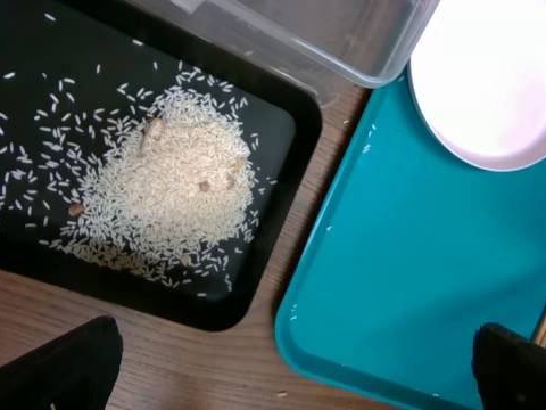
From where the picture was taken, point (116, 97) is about 28 centimeters away.
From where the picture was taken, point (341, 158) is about 30 centimeters away.
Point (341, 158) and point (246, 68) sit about 10 centimeters from each other.
